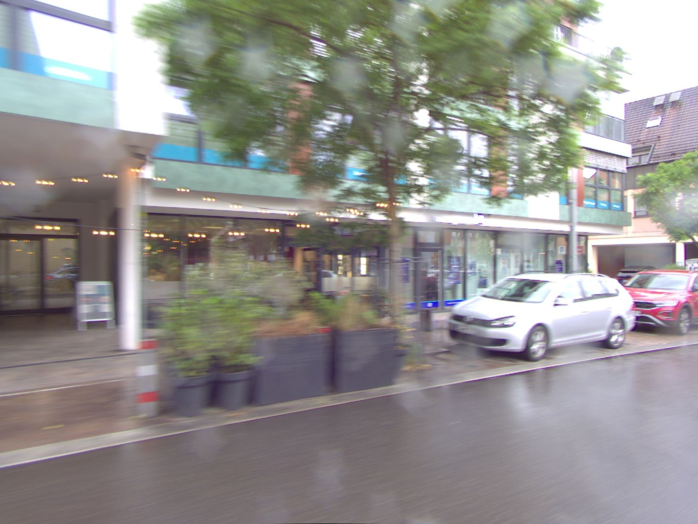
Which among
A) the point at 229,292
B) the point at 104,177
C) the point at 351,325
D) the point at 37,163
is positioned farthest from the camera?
the point at 104,177

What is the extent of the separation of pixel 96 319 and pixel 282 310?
253 inches

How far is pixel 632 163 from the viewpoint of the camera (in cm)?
3140

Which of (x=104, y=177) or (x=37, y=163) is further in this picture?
(x=104, y=177)

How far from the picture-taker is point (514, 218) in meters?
16.0

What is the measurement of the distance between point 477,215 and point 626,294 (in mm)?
6040

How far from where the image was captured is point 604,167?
1922 centimetres

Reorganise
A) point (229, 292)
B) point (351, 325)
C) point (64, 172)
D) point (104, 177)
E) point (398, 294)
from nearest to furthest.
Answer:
point (229, 292)
point (351, 325)
point (398, 294)
point (64, 172)
point (104, 177)

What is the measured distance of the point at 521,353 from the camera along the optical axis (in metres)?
7.77

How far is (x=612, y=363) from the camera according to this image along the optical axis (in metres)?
9.07

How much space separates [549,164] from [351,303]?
466 centimetres

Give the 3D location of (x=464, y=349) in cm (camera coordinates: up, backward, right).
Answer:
(-156, -806, 213)

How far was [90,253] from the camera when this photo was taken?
12.5 meters

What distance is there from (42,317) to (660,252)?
39489 millimetres

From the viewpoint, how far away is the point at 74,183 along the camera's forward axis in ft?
32.2

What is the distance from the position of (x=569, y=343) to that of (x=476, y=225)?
7826 mm

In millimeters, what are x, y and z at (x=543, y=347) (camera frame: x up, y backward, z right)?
(-1602, -8535, 3781)

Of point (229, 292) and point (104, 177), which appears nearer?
point (229, 292)

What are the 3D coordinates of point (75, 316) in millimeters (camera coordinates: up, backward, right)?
(-1354, -10833, -7107)

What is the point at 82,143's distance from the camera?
21.6ft

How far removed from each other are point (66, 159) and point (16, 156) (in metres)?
0.77

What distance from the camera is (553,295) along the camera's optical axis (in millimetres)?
8091
